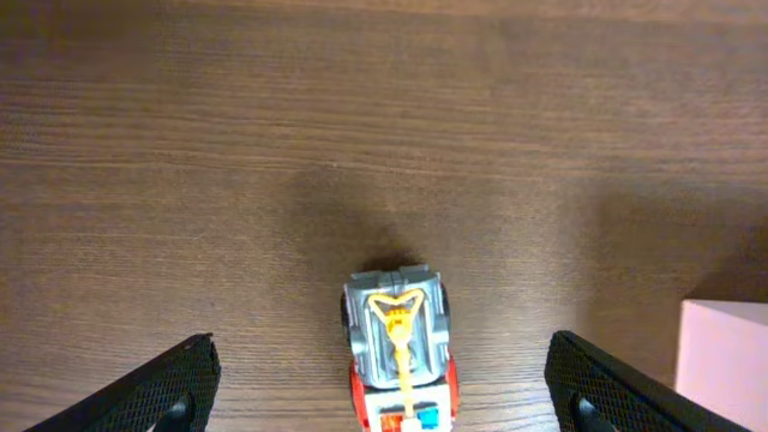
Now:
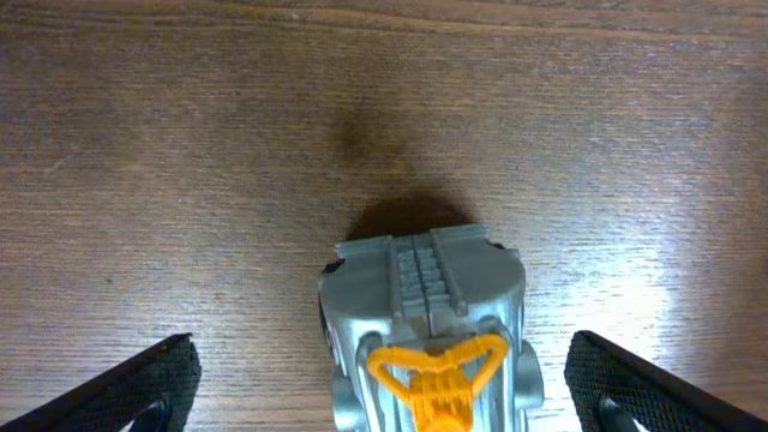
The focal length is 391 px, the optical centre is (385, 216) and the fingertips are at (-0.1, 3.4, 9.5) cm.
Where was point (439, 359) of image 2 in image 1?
[396, 299]
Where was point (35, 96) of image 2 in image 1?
[199, 200]
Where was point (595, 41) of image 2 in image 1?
[482, 179]
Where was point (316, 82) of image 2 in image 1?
[343, 195]
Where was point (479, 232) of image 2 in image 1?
[423, 267]
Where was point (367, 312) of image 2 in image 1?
[368, 287]
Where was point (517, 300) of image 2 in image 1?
[433, 283]
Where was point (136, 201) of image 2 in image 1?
[239, 256]
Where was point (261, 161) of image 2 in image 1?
[310, 235]
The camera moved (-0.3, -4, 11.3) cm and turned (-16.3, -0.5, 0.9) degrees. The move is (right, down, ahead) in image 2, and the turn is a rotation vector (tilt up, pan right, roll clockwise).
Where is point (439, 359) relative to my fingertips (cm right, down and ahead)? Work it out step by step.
Match in image 1: (396, 299)
Lens distortion: small
Without the rotation = (396, 299) rotated by (16.3, 0.5, -0.9) degrees = (400, 186)
Shift in y = 186 − 359 = -173 px
Pixels from centre = 186 − 216 = -30 px
Depth = (focal length × move down − pixels from centre × move ahead) ÷ shift = (391 × (-4) − (-30) × 11.3) ÷ (-173) = (-1564 − (-339)) ÷ (-173) = -1225 ÷ (-173) = 7.1 cm
Right of the camera = (x − centre x) × depth ÷ focal length = (439 − 385) × 7.1 ÷ 391 = 1.0 cm
Down from the camera = (y − centre y) × depth ÷ focal length = (359 − 216) × 7.1 ÷ 391 = 2.6 cm
From the fingertips = (right, down, depth) − fingertips = (1.0, 2.6, 7.1) − (-0.1, 3.4, 9.5) = (1.1, -0.8, -2.4) cm
Would the fingertips close on that exact spot? no
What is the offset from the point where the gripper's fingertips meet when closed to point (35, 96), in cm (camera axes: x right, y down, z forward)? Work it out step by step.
Match in image 1: (199, 200)
Lens distortion: small
Without the rotation = (199, 200) rotated by (16.3, 0.5, -0.9) degrees = (192, 88)
Shift in x = 192 − 35 = 157 px
Pixels from centre = 192 − 385 = -193 px
Depth = (focal length × move right − pixels from centre × move ahead) ÷ shift = (391 × (-0.3) − (-193) × 11.3) ÷ 157 = (-117.3 − (-2180.9)) ÷ 157 = 2063.6 ÷ 157 = 13.1 cm
Right of the camera ≈ -11.9 cm
Down from the camera ≈ -4.1 cm
From the fingertips = (right, down, depth) − fingertips = (-11.9, -4.1, 13.1) − (-0.1, 3.4, 9.5) = (-11.8, -7.5, 3.6) cm
Would the fingertips close on that exact spot? no
